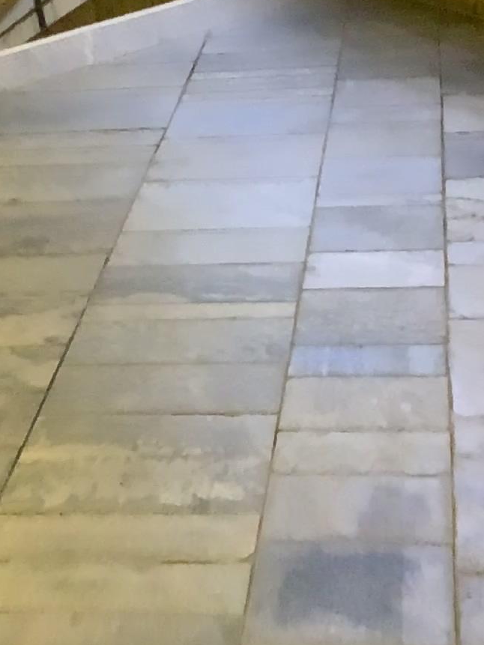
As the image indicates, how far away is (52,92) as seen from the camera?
3.61 meters

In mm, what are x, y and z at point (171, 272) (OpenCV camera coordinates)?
(-156, -111, 2643)

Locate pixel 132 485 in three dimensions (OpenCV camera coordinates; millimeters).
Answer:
(-186, 273, 2071)

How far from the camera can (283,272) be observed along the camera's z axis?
2599 mm

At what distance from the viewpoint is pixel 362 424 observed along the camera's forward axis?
2143 millimetres

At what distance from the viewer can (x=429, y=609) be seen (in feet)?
5.82

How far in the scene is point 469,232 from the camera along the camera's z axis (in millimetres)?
2647

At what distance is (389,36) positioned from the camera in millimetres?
3749

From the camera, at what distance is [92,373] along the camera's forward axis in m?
2.36

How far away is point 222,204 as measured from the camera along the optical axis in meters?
2.88

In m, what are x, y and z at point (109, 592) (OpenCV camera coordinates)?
(-0.20, 0.40, 1.87)

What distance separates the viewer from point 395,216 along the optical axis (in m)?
2.75
